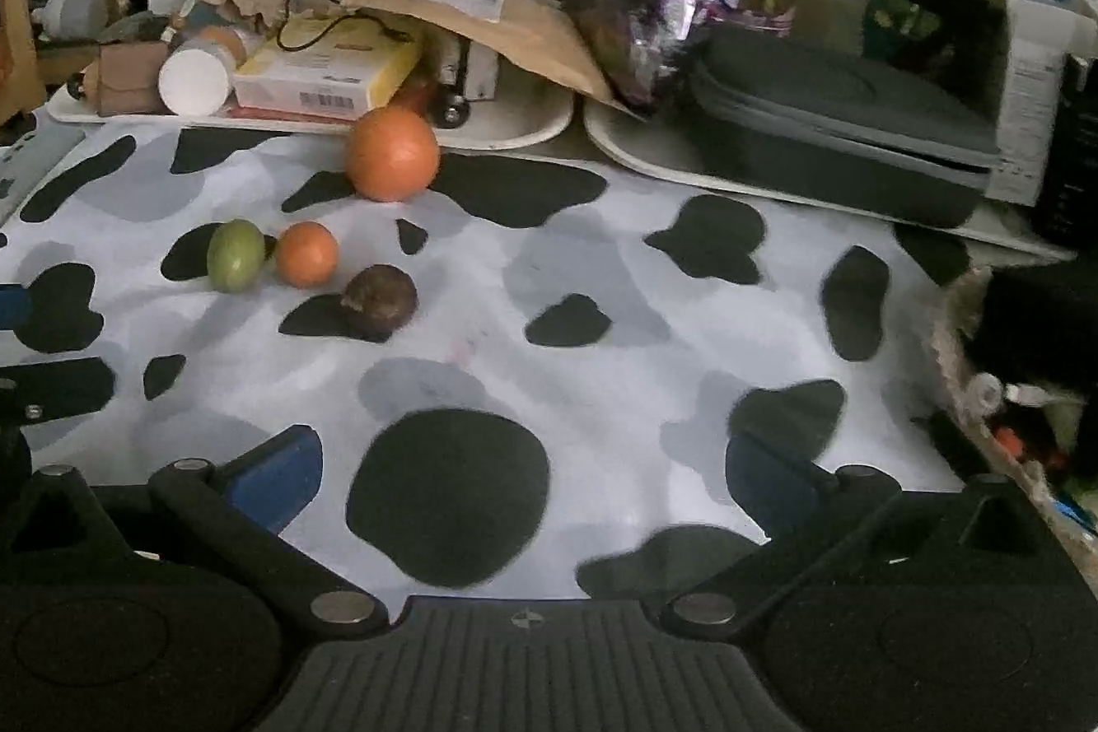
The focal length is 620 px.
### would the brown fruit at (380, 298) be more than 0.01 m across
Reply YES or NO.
YES

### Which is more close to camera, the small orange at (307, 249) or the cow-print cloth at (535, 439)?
The cow-print cloth

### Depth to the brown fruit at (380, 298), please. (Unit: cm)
25.7 cm

